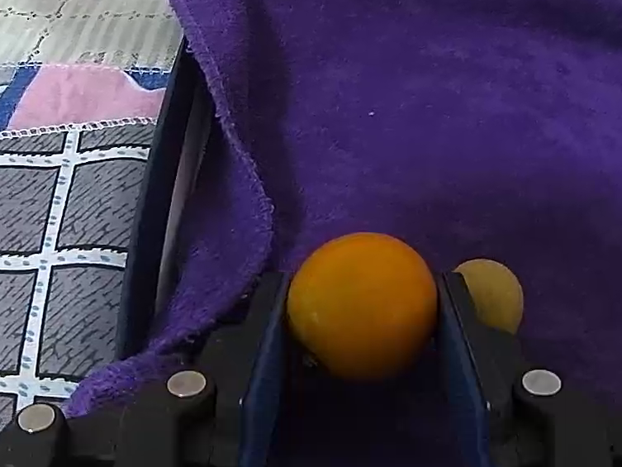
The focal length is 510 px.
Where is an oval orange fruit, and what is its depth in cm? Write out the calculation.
Pixel: (363, 298)
Endpoints: (313, 356), (417, 252)
Size in pixels = √((417 - 313)² + (356 - 252)²) = 147 px
Physical size ≈ 3.1 cm
Distance = focal length · physical size / size in pixels = 510 · 3.1 / 147 = 10.8 cm
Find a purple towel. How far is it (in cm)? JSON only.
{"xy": [597, 141], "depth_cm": 20.1}
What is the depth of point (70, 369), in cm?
10.8
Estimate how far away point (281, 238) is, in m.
0.146
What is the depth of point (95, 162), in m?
0.152
